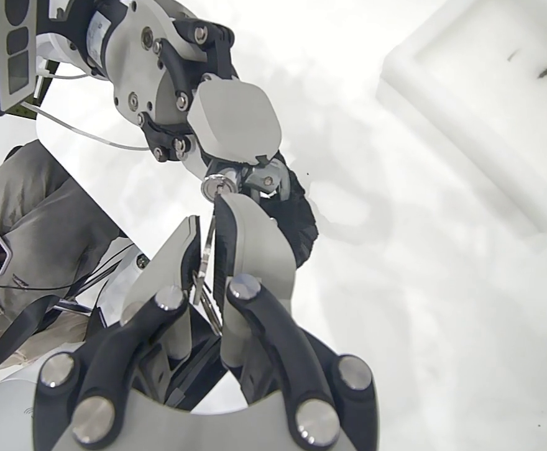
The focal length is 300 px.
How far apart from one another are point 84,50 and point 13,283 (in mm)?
736

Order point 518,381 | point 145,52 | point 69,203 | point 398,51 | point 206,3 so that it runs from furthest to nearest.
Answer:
point 69,203 → point 206,3 → point 518,381 → point 398,51 → point 145,52

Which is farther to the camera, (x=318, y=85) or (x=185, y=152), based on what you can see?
(x=318, y=85)

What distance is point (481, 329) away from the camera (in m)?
0.38

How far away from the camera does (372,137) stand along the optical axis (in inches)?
15.33

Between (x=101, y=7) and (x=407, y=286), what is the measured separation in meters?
0.41

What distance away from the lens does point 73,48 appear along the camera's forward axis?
0.17 meters

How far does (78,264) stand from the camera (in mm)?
682

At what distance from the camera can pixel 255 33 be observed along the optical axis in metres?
0.41

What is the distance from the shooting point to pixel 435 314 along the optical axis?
0.39 meters

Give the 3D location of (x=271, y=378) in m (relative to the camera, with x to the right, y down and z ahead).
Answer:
(-0.001, 0.037, 0.073)

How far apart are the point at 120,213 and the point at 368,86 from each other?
1.412 ft

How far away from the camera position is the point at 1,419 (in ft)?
0.87

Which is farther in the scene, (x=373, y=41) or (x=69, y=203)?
(x=69, y=203)

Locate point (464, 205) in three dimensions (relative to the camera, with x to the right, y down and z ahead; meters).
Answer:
(0.216, -0.023, 0.374)

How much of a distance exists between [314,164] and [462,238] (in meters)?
0.19

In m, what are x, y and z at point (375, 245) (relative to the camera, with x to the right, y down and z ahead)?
(0.124, 0.026, 0.400)

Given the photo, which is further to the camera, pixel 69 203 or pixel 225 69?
pixel 69 203

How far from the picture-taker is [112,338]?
2.63 inches

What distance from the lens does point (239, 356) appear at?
92 mm

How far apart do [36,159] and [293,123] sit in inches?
26.50

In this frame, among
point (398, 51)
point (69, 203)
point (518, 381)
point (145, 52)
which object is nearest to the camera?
point (145, 52)

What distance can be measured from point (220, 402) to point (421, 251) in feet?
2.16
